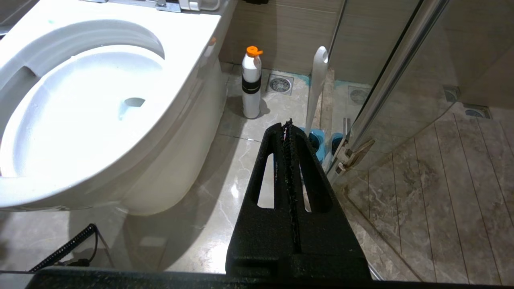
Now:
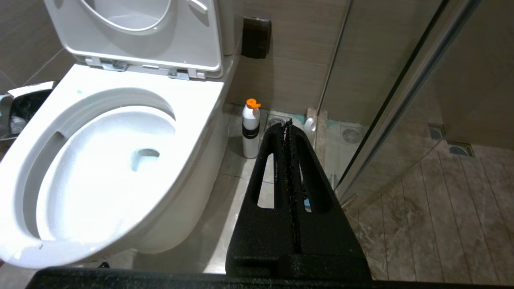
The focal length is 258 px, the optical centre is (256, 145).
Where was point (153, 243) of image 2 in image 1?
[144, 202]
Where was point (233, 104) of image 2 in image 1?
[232, 64]
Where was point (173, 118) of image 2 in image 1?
[163, 57]
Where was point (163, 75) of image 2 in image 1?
[150, 7]
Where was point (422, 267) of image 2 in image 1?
[437, 230]
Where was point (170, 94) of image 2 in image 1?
[159, 29]
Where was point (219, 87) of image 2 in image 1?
[215, 21]
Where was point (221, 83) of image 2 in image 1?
[218, 16]
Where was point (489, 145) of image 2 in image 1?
[509, 108]
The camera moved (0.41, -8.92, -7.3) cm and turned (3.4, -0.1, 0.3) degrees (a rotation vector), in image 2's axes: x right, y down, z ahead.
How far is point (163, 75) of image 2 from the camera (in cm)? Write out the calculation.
Match in image 1: (150, 7)
Lens distortion: small
Without the rotation = (150, 7) rotated by (-3.4, 0.1, -0.3) degrees = (153, 27)
Disparity in y = 27 - 75 = -48 px
Pixels from centre = 27 - 145 = -118 px
Depth = (focal length × move down - pixels from centre × move ahead) / disparity = (258 × (-8.92) - (-118) × (-7.3)) / (-48) = (-2301.36 - 861.4) / (-48) = -3162.76 / (-48) = 65.9 cm
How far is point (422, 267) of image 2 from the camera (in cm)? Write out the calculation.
Match in image 1: (437, 230)
Lens distortion: small
Without the rotation = (437, 230) rotated by (-3.4, 0.1, -0.3) degrees = (442, 246)
Disparity in y = 246 - 267 = -21 px
Pixels from centre = 246 - 145 = 101 px
Depth = (focal length × move down - pixels from centre × move ahead) / disparity = (258 × (-8.92) - 101 × (-7.3)) / (-21) = (-2301.36 - (-737.3)) / (-21) = -1564.06 / (-21) = 74.5 cm
